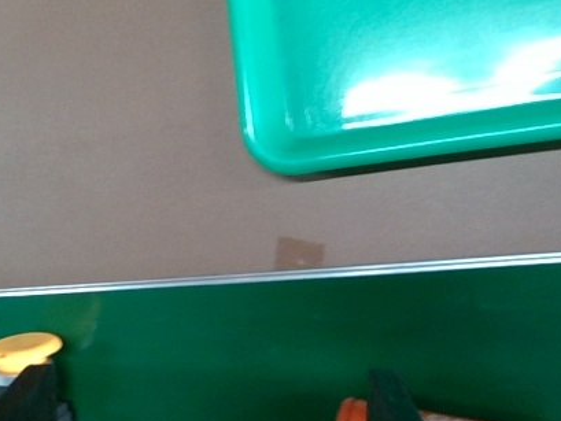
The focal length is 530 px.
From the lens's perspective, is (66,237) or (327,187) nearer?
(327,187)

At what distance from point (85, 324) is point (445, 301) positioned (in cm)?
18.1

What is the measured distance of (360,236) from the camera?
306 mm

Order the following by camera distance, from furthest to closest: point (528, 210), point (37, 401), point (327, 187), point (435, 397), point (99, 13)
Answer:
point (99, 13) → point (327, 187) → point (528, 210) → point (435, 397) → point (37, 401)

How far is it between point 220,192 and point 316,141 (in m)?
0.07

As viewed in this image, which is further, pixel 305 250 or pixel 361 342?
pixel 305 250

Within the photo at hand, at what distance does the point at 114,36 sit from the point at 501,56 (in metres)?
0.24

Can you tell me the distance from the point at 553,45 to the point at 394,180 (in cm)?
10.4

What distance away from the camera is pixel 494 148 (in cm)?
28.3

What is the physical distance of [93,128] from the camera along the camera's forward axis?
35.5cm

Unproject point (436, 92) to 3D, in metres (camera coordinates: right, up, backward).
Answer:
(0.084, 0.064, -0.289)

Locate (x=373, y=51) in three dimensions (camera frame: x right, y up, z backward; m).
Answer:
(0.052, 0.090, -0.298)

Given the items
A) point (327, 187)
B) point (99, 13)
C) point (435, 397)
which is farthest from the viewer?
point (99, 13)

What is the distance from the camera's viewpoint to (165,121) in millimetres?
339

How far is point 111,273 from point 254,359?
0.15 metres

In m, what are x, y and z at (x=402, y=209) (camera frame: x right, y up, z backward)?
(0.067, 0.001, -0.298)

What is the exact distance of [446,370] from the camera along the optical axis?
22.8cm

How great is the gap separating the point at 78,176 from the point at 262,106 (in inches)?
5.77

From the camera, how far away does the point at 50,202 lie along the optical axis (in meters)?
0.37

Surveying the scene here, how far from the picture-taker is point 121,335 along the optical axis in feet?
0.89

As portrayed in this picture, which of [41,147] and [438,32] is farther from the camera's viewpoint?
[41,147]

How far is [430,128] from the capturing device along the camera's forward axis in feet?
0.93

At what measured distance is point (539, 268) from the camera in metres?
0.22
